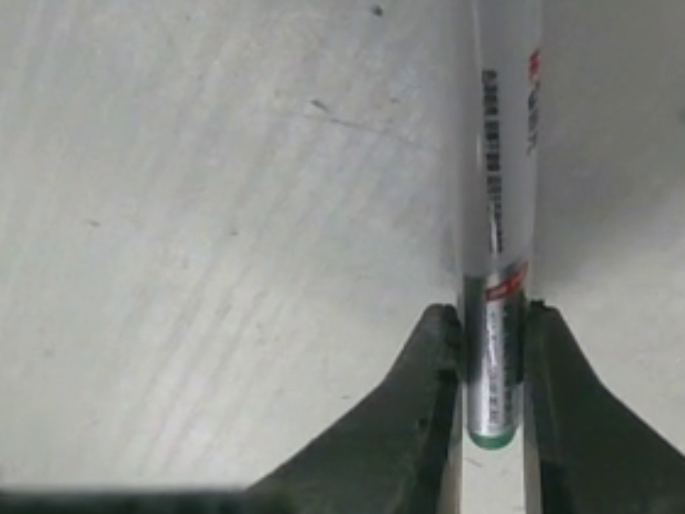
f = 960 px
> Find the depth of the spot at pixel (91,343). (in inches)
7.4 inches.
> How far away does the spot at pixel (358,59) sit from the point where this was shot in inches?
4.9 inches.
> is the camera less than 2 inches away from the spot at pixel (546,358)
No.
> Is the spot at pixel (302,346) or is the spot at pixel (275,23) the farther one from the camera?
The spot at pixel (302,346).
